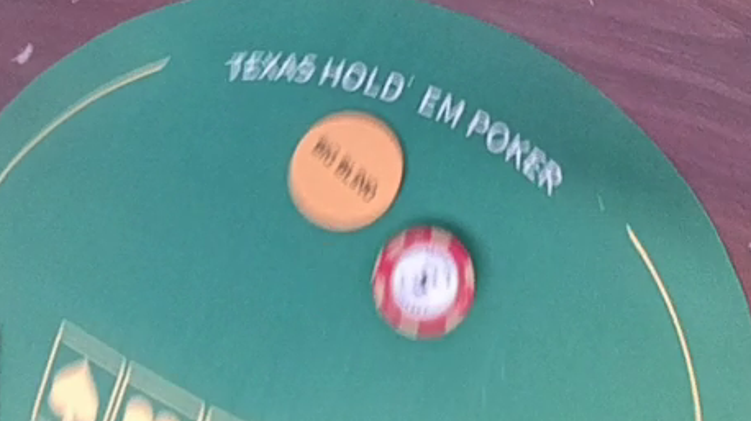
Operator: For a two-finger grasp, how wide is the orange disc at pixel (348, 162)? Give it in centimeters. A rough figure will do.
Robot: 5cm
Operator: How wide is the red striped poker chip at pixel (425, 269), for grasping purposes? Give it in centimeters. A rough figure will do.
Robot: 4cm
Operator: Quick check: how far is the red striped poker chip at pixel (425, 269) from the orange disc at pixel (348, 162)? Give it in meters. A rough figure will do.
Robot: 0.06m
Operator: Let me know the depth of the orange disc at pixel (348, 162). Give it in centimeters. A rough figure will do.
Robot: 24cm
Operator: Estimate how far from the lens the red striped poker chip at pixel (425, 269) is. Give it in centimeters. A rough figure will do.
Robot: 22cm
